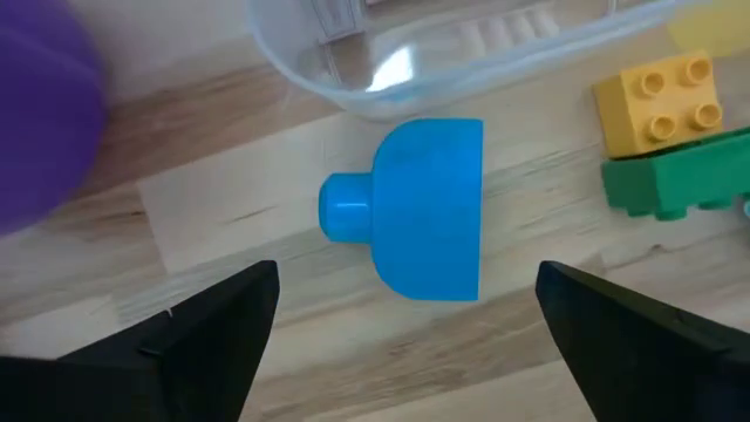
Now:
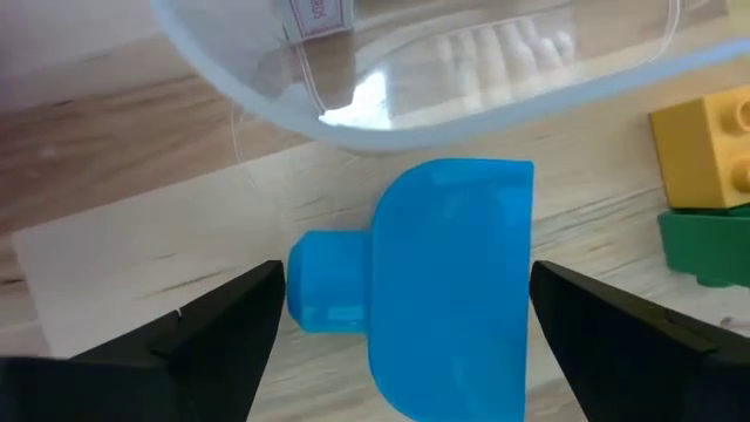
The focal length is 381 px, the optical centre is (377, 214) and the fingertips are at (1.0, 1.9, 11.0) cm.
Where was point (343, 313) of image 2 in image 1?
[355, 228]
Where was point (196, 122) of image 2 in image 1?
[252, 103]
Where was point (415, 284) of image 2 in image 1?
[401, 203]
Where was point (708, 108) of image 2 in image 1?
[623, 79]
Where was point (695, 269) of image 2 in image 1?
[626, 203]
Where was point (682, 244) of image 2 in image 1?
[617, 184]
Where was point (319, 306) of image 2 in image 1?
[340, 223]
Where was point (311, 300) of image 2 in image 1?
[334, 219]
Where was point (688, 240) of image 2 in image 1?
[618, 181]
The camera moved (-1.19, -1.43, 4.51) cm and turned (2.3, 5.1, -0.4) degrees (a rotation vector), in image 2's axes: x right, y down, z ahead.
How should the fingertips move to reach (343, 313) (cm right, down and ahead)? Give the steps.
Same point in image 1: (355, 228)
Lens distortion: small
Without the rotation = (355, 228) rotated by (-2.3, -5.1, 0.4) degrees = (320, 243)
Disparity in y = 243 − 313 = -70 px
Pixels from centre = 243 − 214 = 29 px
Depth = (focal length × move down − pixels from centre × move ahead) ÷ disparity = (381 × (-1.43) − 29 × 4.51) ÷ (-70) = (-544.83 − 130.79) ÷ (-70) = -675.62 ÷ (-70) = 9.7 cm
Right of the camera = (x − centre x) × depth ÷ focal length = (343 − 377) × 9.7 ÷ 381 = -0.9 cm
Down from the camera = (y − centre y) × depth ÷ focal length = (313 − 214) × 9.7 ÷ 381 = 2.5 cm
Offset = (right, down, depth) − fingertips = (-0.9, 2.5, 9.7) − (1.0, 1.9, 11.0) = (-1.9, 0.6, -1.3) cm
Is that point where the fingertips would close? yes
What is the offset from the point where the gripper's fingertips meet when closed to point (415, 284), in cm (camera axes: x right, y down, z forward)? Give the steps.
Same point in image 1: (401, 203)
Lens distortion: small
Without the rotation = (401, 203) rotated by (-2.3, -5.1, 0.4) degrees = (367, 218)
Disparity in y = 218 − 284 = -66 px
Pixels from centre = 218 − 214 = 4 px
Depth = (focal length × move down − pixels from centre × move ahead) ÷ disparity = (381 × (-1.43) − 4 × 4.51) ÷ (-66) = (-544.83 − 18.04) ÷ (-66) = -562.87 ÷ (-66) = 8.5 cm
Right of the camera = (x − centre x) × depth ÷ focal length = (415 − 377) × 8.5 ÷ 381 = 0.8 cm
Down from the camera = (y − centre y) × depth ÷ focal length = (284 − 214) × 8.5 ÷ 381 = 1.6 cm
Offset = (right, down, depth) − fingertips = (0.8, 1.6, 8.5) − (1.0, 1.9, 11.0) = (-0.2, -0.3, -2.5) cm
Is that point where the fingertips would close? maybe
